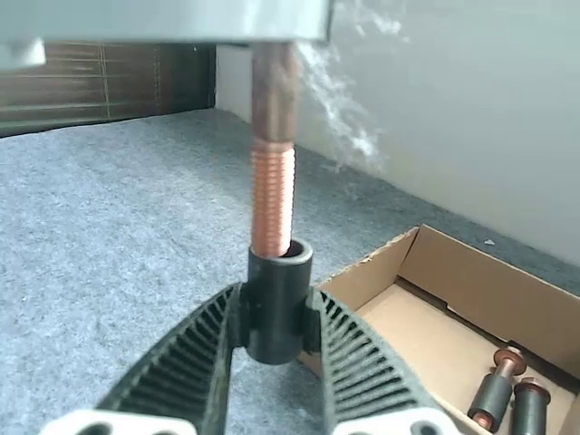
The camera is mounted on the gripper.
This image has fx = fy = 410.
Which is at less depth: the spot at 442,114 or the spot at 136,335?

The spot at 136,335

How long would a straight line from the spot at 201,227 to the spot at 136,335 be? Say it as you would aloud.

Six inches

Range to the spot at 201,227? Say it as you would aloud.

Sixteen inches

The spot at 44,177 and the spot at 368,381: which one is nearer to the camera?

The spot at 368,381

